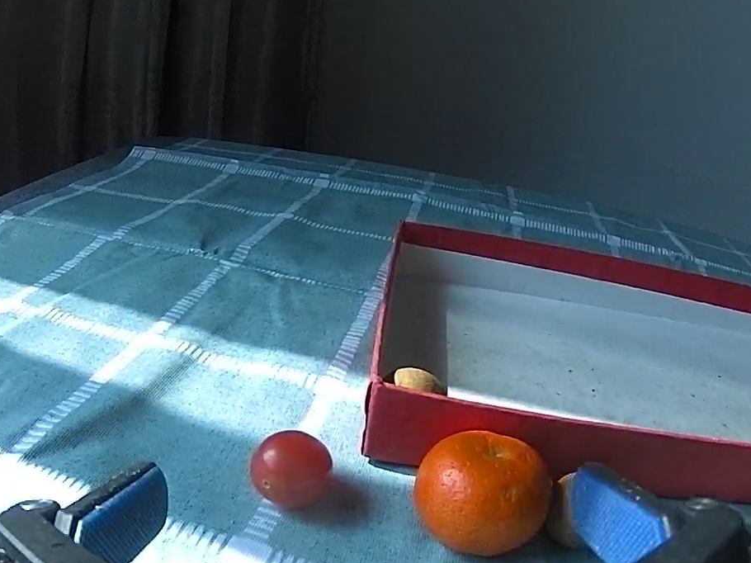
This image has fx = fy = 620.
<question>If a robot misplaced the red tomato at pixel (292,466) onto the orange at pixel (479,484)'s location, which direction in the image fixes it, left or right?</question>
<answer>left</answer>
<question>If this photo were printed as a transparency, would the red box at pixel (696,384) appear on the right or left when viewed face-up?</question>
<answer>right</answer>
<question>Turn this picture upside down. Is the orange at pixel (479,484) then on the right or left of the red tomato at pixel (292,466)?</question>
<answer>left</answer>
